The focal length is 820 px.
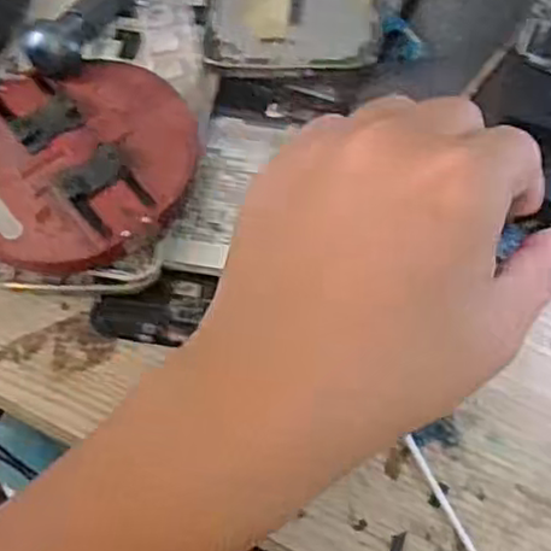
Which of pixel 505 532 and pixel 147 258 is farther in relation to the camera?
pixel 147 258

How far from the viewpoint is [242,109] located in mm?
355

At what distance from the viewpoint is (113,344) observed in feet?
1.075

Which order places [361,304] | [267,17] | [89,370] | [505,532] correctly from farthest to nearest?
1. [267,17]
2. [89,370]
3. [505,532]
4. [361,304]

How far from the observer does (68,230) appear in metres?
0.311

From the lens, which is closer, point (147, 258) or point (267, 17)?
point (147, 258)

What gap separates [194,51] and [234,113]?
0.106 feet

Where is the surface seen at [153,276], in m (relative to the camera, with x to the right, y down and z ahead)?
(-0.047, 0.000, 0.326)

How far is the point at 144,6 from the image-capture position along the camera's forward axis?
1.173ft

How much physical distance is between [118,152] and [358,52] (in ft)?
0.364

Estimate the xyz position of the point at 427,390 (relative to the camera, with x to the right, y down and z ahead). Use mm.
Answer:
(44, 33, 233)

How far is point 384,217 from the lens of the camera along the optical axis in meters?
0.225

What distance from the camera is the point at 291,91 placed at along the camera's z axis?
13.96 inches

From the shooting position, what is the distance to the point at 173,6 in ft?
1.169

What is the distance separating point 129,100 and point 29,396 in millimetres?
123

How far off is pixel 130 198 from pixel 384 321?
0.423 ft

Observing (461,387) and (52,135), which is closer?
(461,387)

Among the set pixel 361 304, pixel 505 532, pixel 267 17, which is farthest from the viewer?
pixel 267 17

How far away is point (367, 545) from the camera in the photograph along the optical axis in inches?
11.48

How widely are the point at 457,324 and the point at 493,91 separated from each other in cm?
14.4

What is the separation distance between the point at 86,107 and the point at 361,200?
15.5 centimetres

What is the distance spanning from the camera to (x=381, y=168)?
0.762 ft

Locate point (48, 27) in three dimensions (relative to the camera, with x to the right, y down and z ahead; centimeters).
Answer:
(-9.1, -10.0, 33.5)
